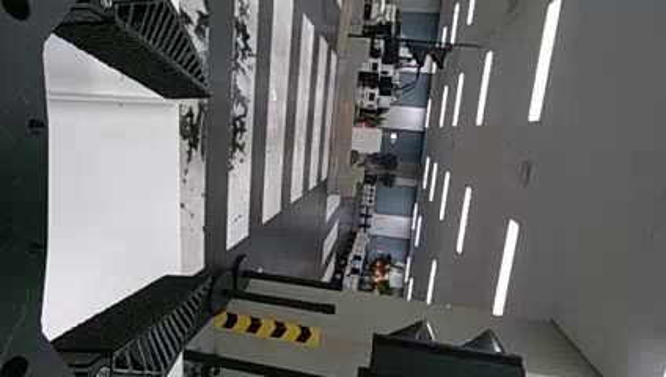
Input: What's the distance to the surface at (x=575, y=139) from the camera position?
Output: 289 cm
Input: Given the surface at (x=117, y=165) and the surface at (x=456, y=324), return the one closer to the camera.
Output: The surface at (x=117, y=165)
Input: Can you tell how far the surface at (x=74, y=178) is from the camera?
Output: 44 cm
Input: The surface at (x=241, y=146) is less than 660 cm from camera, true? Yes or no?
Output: Yes
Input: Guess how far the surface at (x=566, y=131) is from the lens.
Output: 306 cm
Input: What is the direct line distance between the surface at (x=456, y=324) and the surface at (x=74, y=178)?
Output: 290 cm
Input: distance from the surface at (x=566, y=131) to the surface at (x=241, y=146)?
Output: 286 cm
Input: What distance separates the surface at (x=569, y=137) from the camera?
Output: 298 cm
